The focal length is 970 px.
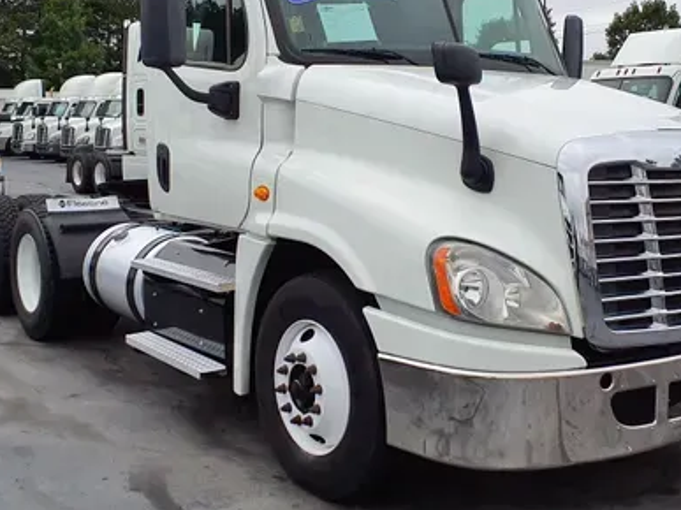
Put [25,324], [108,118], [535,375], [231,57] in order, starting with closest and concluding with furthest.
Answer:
[535,375], [231,57], [25,324], [108,118]

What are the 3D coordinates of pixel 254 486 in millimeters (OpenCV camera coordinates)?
(-380, 1026, 4440)

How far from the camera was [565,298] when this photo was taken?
346 cm

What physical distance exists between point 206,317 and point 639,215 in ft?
7.57

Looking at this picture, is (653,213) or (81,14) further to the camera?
(81,14)

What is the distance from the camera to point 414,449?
12.1ft

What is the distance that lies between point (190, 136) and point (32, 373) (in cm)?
216

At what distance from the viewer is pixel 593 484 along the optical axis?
4.46 m

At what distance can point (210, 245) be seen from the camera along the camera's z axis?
532 centimetres

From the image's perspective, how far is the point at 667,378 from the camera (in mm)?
3600

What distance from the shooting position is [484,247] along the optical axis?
3533mm

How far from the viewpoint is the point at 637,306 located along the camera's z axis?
358 cm

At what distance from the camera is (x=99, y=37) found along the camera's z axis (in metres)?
60.8

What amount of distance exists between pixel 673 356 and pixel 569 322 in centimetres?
50

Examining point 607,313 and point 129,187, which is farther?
point 129,187

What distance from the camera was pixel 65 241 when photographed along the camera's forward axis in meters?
6.85

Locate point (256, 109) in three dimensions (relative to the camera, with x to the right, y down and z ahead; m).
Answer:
(-0.41, -0.70, 4.66)

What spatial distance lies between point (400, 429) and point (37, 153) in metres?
31.2

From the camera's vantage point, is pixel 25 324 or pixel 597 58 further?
pixel 597 58

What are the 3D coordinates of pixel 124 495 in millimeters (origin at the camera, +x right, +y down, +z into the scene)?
(-939, 1041, 4378)

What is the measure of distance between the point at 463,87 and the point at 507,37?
1.74 meters

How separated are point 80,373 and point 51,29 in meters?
47.9

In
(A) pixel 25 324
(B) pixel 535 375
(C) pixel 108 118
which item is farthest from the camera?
(C) pixel 108 118
